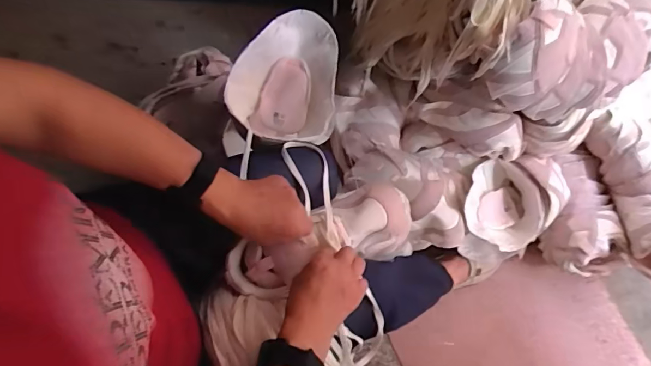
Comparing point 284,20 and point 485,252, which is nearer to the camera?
point 284,20

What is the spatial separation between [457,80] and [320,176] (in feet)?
1.492

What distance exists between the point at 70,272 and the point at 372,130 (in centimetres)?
70.6

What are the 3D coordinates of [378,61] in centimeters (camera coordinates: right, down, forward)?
(11.3, -25.8, 91.2)

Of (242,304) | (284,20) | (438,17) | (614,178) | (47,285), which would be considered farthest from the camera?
(614,178)

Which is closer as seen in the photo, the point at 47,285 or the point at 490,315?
the point at 47,285

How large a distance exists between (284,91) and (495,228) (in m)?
0.517

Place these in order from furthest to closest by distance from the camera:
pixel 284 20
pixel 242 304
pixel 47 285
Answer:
pixel 284 20
pixel 242 304
pixel 47 285

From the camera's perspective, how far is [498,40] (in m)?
0.667

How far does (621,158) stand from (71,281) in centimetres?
100.0

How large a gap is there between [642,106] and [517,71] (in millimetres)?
552

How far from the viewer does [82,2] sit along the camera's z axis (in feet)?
3.491

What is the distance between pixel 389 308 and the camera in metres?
0.572

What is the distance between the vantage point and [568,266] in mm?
909

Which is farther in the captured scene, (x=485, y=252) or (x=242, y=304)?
(x=485, y=252)

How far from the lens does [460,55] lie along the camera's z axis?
2.277 ft

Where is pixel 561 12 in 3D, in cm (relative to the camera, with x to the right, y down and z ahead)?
(34.9, -25.2, 63.4)

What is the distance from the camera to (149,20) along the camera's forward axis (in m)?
1.092

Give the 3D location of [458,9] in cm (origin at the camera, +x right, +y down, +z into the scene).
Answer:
(22.5, -29.3, 72.5)

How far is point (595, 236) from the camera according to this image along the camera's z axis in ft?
2.860

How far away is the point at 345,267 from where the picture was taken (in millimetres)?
490

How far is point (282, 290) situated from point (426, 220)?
1.155ft

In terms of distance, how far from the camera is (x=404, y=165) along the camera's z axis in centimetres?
79.8
